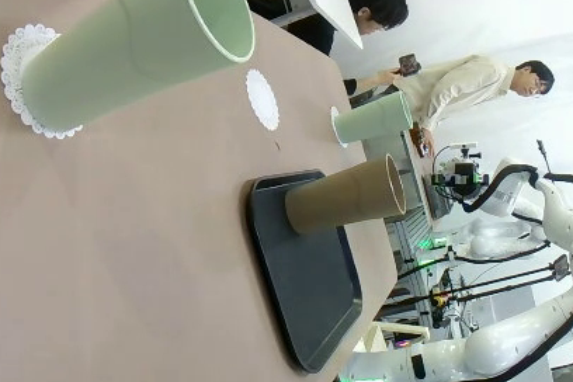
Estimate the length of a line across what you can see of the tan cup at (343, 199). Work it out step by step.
True span ≈ 6.9 cm
Endpoints: (337, 173), (350, 222)
Span in pixels = √((350 - 337)² + (222 - 173)²) = 51 px
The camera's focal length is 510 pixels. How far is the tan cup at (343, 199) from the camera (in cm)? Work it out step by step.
Depth = focal length · true span / span in pixels = 510 · 6.9 / 51 = 69.0 cm
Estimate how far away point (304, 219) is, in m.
0.710
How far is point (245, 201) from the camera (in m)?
0.605
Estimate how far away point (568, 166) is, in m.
3.347
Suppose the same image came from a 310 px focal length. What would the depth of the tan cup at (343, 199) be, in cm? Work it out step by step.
Depth = focal length · true span / span in pixels = 310 · 6.9 / 51 = 41.9 cm
